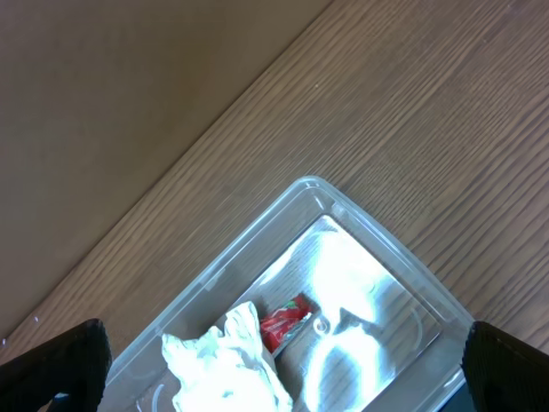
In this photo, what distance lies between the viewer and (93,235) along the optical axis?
0.445 meters

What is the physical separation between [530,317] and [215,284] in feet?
0.919

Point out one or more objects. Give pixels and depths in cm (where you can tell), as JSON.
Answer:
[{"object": "napkin", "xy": [225, 361], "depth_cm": 32.9}, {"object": "clear tub", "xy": [380, 299]}, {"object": "red wrapper", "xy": [285, 321], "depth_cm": 35.7}]

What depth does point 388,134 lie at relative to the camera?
0.391 meters

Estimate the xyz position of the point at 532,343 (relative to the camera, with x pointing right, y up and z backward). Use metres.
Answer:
(0.225, -0.120, -0.314)

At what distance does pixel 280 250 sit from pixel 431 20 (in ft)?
0.999

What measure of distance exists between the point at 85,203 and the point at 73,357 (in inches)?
14.00

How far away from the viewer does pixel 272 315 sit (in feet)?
1.200

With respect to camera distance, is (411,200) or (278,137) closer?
(411,200)

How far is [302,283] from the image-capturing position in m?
0.381

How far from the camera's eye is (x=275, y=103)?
0.436 metres

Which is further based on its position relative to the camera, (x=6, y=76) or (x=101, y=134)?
(x=101, y=134)

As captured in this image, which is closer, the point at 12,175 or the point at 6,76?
the point at 6,76

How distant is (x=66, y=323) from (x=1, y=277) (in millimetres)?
95

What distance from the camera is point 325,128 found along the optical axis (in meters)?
0.412

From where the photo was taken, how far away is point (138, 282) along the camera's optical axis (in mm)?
434

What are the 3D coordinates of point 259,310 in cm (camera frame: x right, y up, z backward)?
(-1.6, -10.9, -38.7)

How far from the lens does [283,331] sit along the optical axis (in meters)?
0.356
